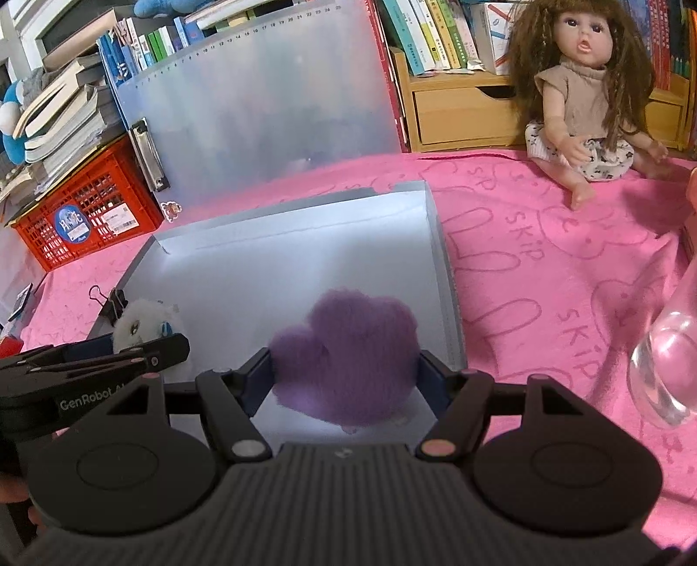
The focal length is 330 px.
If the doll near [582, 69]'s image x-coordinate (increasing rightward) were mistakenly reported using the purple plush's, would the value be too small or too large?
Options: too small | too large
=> too small
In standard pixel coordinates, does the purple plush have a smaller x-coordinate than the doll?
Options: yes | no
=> yes
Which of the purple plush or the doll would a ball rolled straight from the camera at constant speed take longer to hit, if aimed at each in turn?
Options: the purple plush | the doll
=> the doll
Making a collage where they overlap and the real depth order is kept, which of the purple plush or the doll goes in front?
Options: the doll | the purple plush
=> the purple plush
